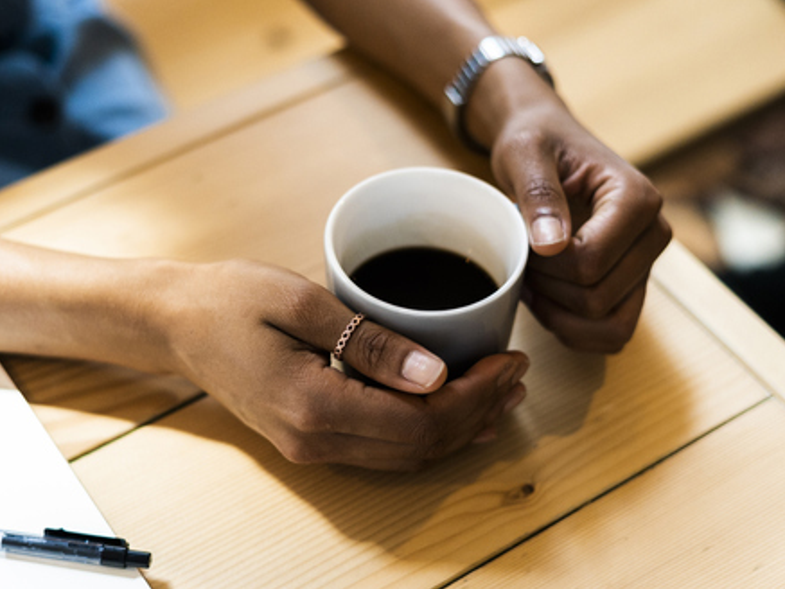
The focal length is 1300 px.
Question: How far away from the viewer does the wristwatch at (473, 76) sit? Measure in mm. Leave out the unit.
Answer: 616

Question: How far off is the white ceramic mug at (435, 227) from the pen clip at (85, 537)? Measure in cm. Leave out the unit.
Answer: 18.7

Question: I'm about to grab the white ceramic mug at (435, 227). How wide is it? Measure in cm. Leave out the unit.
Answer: 8.5

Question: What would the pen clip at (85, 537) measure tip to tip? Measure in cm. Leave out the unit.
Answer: 3.2

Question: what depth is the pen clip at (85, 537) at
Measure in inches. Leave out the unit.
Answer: 19.7

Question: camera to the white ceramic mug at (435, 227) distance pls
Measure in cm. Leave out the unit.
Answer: 53.9

